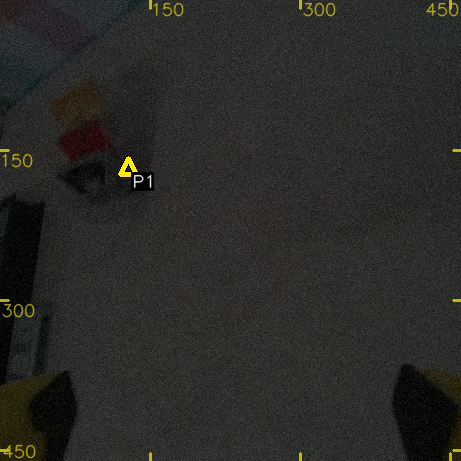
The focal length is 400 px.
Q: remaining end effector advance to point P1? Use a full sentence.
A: The remaining forward travel before the fingers are even with point P1 is 32.8 cm.
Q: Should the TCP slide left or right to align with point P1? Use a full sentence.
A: The lateral correction needed for point P1 is to the left.
